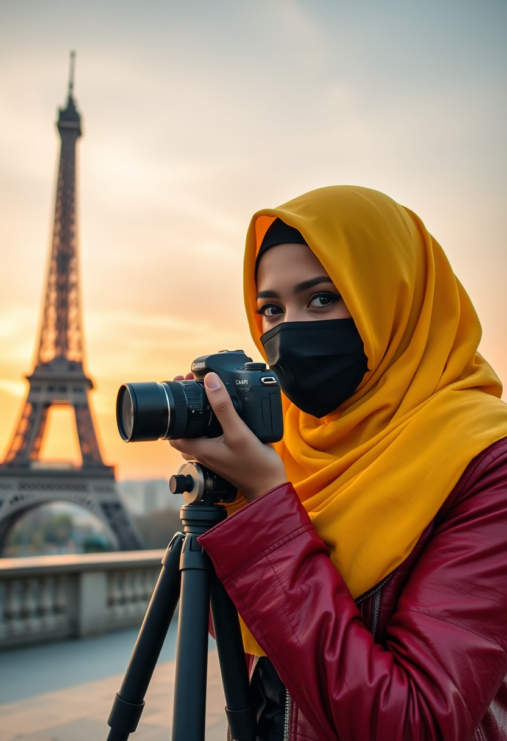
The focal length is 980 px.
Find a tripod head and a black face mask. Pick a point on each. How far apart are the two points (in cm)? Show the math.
Tripod head: at (201, 485), depth ≈ 111.4 cm
Black face mask: at (317, 362), depth ≈ 119.1 cm
Offset in the image plane ≈ 19.6 cm
Depth offset = 119.1 − 111.4 = 7.7 cm
Distance = √(offset in the image plane² + depth offset²) = √(19.6² + 7.7²) = 21.1 cm
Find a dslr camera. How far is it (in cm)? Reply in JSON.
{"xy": [195, 406], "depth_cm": 109.4}
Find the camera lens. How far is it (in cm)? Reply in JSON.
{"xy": [164, 411], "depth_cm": 109.4}
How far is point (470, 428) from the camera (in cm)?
105.5
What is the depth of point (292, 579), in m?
0.990
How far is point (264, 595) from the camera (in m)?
0.999
